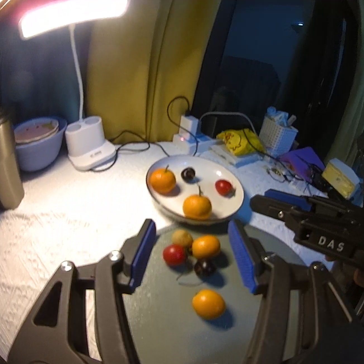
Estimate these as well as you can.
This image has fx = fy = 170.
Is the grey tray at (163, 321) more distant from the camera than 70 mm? yes
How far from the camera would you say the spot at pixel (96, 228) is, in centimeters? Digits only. 22
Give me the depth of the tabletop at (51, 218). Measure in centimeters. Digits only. 20
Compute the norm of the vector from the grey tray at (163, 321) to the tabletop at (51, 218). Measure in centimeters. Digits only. 21
